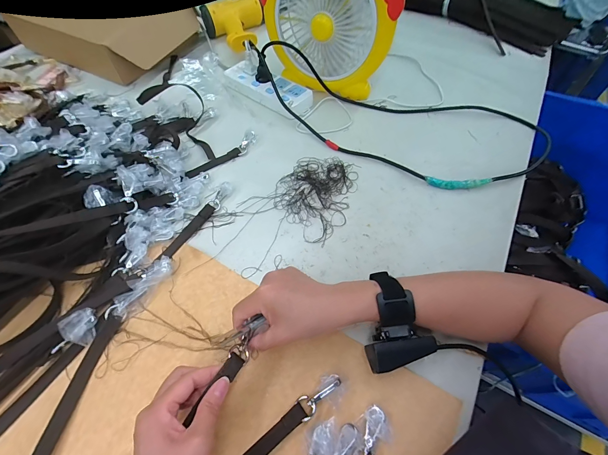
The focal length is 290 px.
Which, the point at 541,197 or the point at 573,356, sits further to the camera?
the point at 541,197

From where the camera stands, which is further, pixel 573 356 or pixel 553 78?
pixel 553 78

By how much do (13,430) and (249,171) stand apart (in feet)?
1.395

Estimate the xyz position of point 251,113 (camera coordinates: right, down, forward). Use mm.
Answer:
(-106, -232, 581)

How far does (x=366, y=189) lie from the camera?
0.466 metres

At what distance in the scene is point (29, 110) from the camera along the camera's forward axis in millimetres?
591

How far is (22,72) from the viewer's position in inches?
26.56

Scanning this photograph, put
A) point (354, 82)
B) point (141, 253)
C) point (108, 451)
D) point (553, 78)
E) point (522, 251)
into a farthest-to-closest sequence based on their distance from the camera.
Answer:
point (553, 78)
point (522, 251)
point (354, 82)
point (141, 253)
point (108, 451)

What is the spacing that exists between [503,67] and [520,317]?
653mm

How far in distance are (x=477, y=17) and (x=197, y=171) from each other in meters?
0.773

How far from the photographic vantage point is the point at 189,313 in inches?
14.32

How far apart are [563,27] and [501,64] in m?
0.151

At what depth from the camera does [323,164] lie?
19.43 inches

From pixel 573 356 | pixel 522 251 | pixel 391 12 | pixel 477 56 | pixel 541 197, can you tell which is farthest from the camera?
pixel 541 197

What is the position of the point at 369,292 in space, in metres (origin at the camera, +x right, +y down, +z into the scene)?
(0.068, 0.068, 0.296)

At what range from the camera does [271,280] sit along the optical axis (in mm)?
303

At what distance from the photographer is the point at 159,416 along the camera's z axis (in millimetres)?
234

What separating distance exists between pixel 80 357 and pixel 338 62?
0.608 m

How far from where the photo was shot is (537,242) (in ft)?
2.874

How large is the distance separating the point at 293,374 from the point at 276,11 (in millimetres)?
591

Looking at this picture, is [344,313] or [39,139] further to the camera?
[39,139]

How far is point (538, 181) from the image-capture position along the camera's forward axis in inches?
36.80

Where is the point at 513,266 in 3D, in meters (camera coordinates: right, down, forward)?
(0.573, 0.106, 0.784)
